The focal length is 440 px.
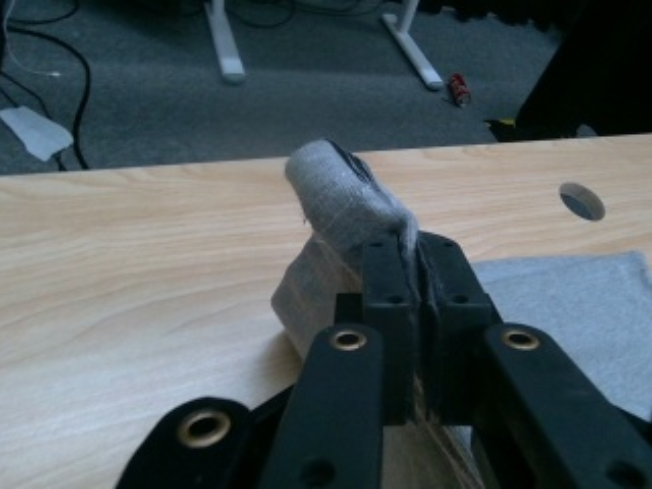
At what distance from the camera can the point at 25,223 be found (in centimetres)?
28.2

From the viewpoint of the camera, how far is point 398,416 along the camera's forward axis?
3.10 inches

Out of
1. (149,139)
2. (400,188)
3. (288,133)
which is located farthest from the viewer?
(288,133)

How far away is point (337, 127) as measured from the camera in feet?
4.592

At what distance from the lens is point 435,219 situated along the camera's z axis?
1.166 feet

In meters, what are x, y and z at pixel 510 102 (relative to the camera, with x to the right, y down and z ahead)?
(0.755, -0.580, 1.749)

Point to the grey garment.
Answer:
[343, 200]

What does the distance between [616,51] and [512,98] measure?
58.9 centimetres

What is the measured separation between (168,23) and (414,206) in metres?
1.515

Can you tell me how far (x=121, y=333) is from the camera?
9.96 inches

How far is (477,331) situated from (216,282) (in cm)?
22.7

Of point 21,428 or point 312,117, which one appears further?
point 312,117

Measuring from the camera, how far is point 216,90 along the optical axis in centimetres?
138.6

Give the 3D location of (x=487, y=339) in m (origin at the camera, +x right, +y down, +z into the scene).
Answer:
(0.027, 0.016, 0.070)

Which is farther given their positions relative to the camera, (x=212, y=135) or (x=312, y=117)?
(x=312, y=117)

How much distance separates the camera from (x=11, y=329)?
0.244 m

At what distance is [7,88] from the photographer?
1.208 meters

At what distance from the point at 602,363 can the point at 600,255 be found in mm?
114
